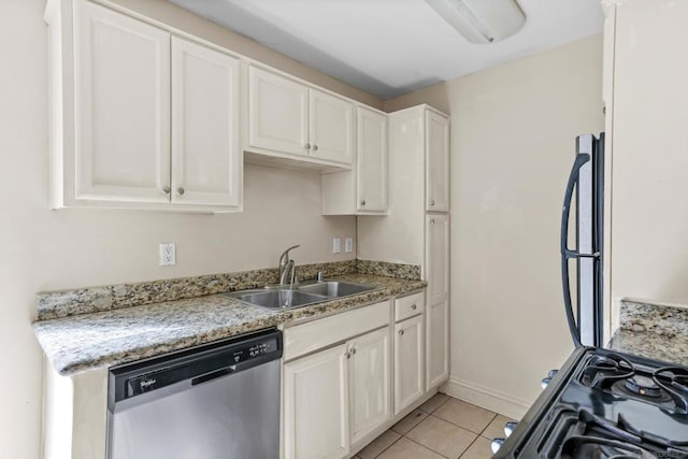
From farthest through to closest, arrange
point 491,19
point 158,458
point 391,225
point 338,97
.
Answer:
point 391,225 → point 338,97 → point 491,19 → point 158,458

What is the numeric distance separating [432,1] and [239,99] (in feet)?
3.56

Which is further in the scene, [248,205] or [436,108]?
[436,108]

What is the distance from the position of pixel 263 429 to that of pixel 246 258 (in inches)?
39.2

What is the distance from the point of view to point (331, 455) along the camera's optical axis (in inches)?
70.4

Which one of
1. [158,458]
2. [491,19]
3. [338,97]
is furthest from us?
[338,97]

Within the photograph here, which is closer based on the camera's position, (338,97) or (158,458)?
(158,458)

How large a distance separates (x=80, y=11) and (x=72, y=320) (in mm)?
1196

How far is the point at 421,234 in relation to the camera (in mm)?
2504

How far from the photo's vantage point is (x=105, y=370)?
1075 millimetres

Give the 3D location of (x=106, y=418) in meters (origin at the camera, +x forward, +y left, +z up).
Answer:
(1.08, 0.74, -0.59)

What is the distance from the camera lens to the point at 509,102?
246cm

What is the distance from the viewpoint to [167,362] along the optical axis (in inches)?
46.5

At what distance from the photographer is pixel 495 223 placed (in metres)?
2.51

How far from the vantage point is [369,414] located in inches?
79.6

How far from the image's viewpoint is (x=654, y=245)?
125 centimetres

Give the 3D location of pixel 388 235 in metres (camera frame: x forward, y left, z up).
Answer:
(2.70, -0.35, -0.05)

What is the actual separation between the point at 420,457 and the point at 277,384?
1105 mm

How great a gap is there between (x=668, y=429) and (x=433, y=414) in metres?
2.08

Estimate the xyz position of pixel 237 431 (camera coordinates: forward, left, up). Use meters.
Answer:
(1.38, 0.43, -0.80)

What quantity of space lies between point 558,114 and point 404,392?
2.08 metres

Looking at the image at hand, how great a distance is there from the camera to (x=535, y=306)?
235 centimetres

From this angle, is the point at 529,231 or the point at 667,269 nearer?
the point at 667,269
